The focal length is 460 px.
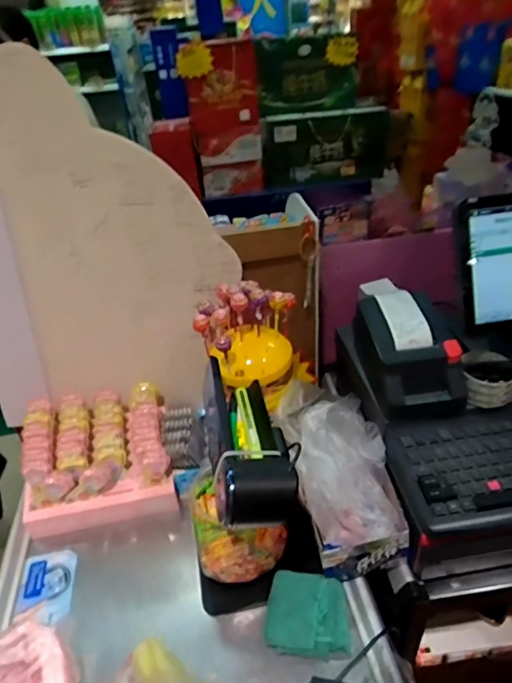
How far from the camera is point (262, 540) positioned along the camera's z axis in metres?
0.602

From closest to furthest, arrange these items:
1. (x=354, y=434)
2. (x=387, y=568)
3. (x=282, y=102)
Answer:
(x=387, y=568)
(x=354, y=434)
(x=282, y=102)

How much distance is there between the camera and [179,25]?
2439 mm

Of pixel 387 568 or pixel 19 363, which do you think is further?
pixel 19 363

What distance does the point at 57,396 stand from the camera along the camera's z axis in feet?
2.604

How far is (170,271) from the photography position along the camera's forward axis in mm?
724

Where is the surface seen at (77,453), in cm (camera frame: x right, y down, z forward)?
(-28.3, 17.8, 73.4)

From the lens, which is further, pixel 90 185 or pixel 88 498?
pixel 88 498

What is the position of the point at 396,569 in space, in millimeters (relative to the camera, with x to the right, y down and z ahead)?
(201, 326, 663)

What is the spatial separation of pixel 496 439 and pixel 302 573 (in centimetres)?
33.1

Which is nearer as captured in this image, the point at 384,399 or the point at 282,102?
the point at 384,399

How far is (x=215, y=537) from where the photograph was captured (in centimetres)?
59.0

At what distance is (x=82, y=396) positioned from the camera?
80.5 centimetres

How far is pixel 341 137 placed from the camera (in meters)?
2.312

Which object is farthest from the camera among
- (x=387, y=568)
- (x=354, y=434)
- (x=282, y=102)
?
(x=282, y=102)

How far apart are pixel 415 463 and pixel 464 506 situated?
0.079 meters

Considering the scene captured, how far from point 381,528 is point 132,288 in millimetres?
517

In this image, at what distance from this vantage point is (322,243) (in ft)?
3.057

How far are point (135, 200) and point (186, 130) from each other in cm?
156.2

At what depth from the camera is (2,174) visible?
63.9cm

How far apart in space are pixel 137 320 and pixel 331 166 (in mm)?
1858

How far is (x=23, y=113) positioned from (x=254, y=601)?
72.3cm

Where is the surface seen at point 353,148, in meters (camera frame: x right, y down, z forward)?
(0.481, -0.948, 2.280)
